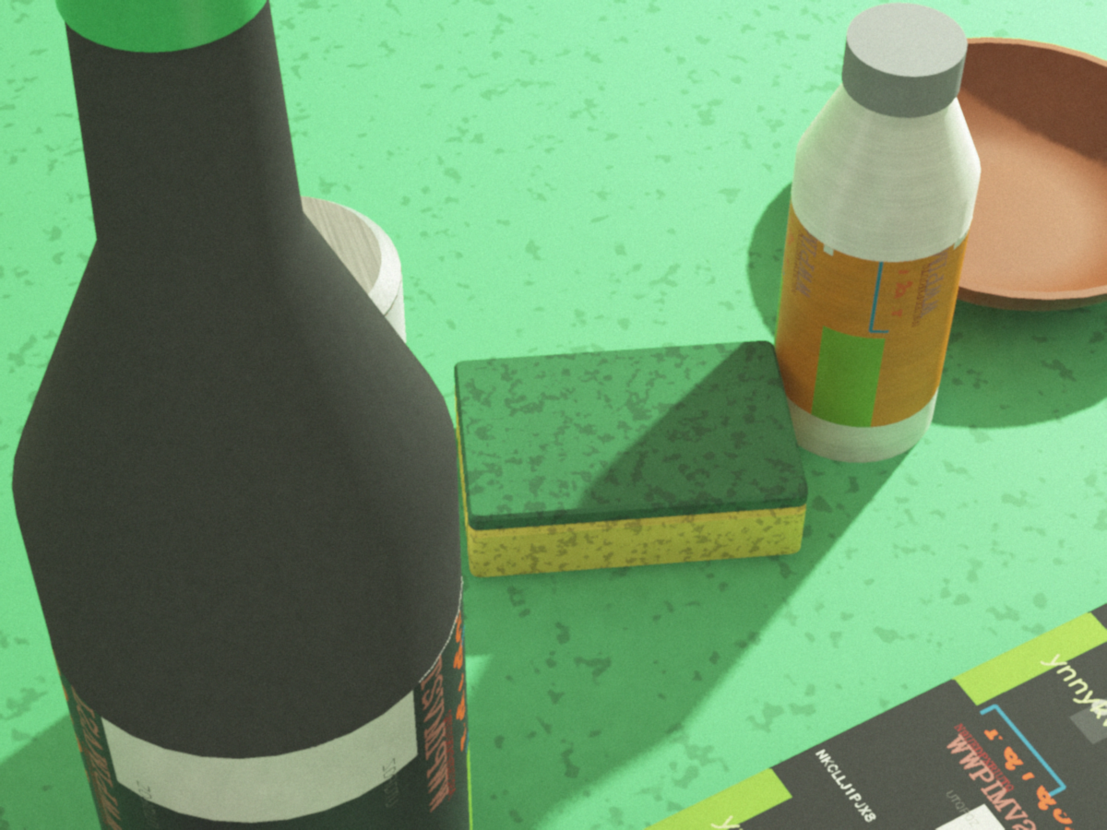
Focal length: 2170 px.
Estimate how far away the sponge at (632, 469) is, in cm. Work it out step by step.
Physical span ≈ 6.3 cm
Opposite edges: (623, 350), (640, 564)
Span in pixels = √((640 - 623)² + (564 - 350)²) = 215 px
Distance from the camera = focal length · physical span / span in pixels = 2170 · 6.3 / 215 = 63.6 cm
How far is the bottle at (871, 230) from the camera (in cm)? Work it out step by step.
Physical span ≈ 4.7 cm
Opposite edges: (788, 215), (965, 248)
Span in pixels = √((965 - 788)² + (248 - 215)²) = 180 px
Distance from the camera = focal length · physical span / span in pixels = 2170 · 4.7 / 180 = 56.7 cm
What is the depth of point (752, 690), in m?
0.567
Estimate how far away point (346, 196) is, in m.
0.698
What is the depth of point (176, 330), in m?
0.326
